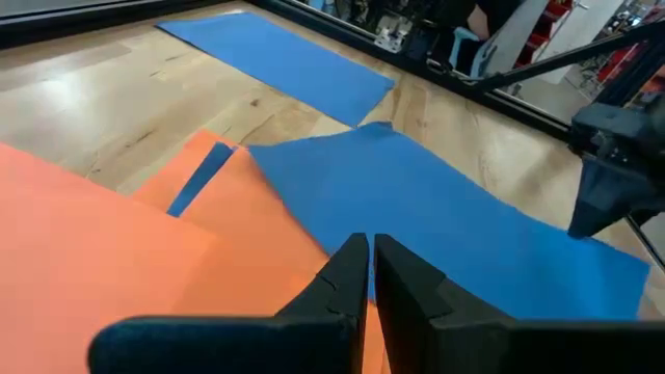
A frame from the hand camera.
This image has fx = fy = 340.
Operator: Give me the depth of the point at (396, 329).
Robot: Looks like 77 millimeters.
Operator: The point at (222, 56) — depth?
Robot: The camera is 448 millimeters from the point at (222, 56).
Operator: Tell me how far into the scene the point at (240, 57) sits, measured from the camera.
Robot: About 464 millimeters from the camera.
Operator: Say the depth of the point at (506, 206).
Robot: 386 millimeters.
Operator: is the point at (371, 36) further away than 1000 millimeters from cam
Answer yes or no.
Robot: No.
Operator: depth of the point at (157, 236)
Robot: I'd say 216 millimeters.
